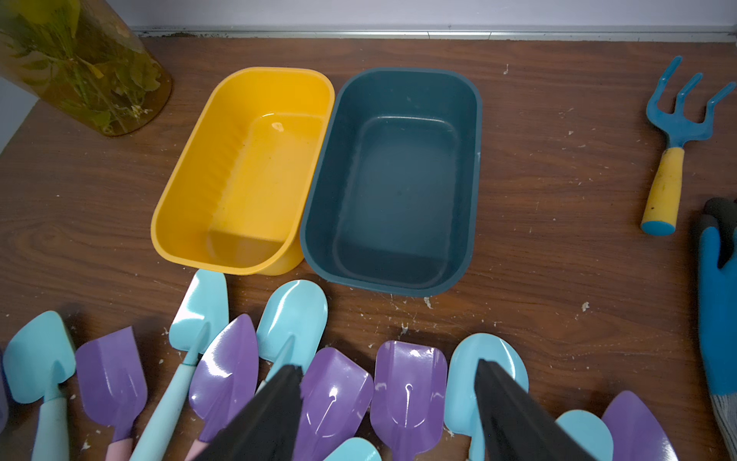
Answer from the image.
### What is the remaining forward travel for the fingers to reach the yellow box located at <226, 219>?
Roughly 0.254 m.

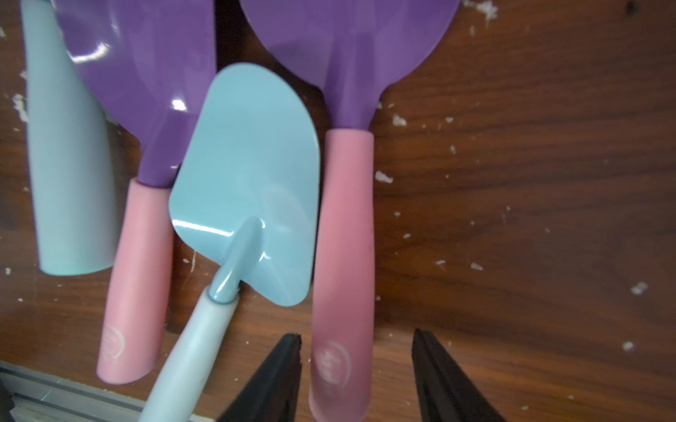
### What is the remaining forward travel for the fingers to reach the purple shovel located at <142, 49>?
Roughly 0.048 m.

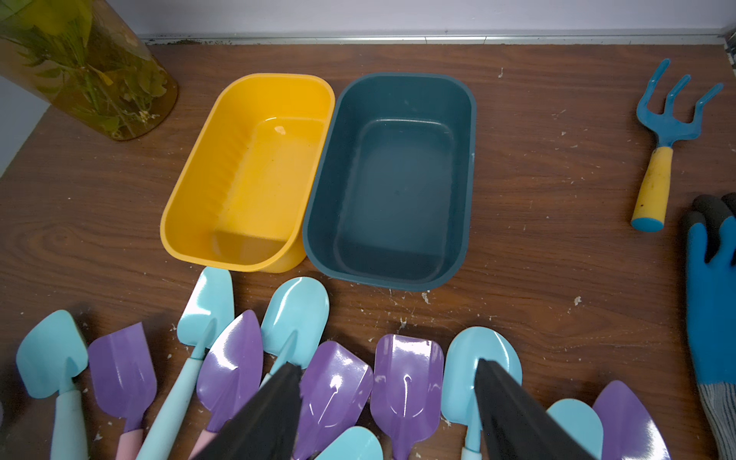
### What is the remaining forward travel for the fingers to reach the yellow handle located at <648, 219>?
Roughly 0.197 m.

